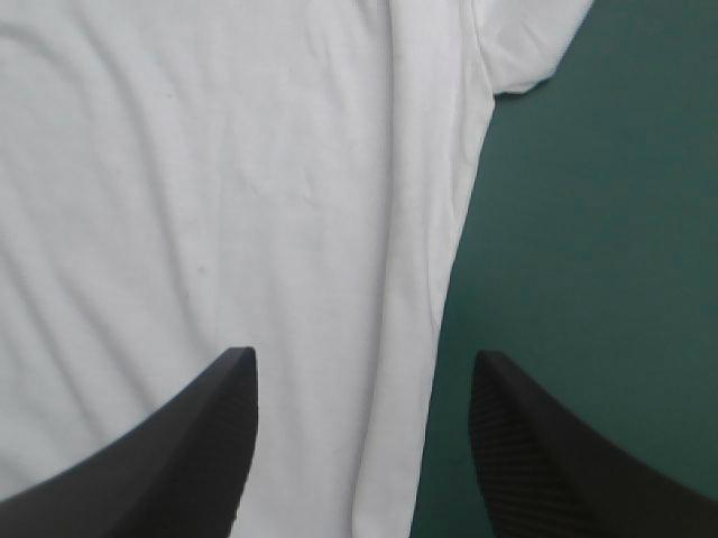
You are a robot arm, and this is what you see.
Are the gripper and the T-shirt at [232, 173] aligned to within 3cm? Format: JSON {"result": false}
